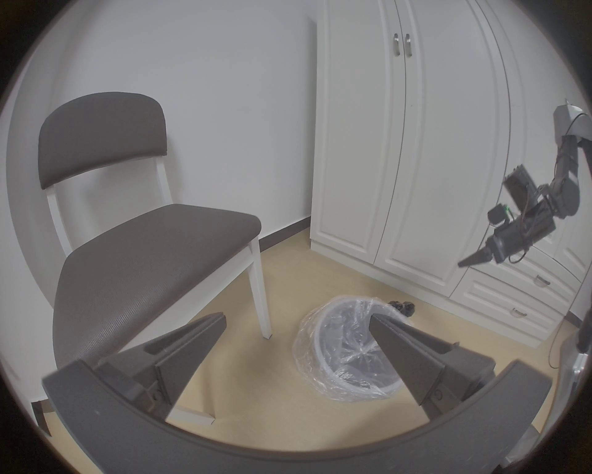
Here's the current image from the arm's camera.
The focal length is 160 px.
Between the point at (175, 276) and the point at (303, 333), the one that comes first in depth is the point at (175, 276).
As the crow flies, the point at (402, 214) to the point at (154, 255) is 29.6 in.
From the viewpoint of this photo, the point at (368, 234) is 27.9 in away.
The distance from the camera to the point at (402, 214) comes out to 22.5 in.
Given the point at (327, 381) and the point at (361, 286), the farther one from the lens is the point at (361, 286).
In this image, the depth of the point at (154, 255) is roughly 7.1 in.
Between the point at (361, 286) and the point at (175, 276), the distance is 30.2 in.
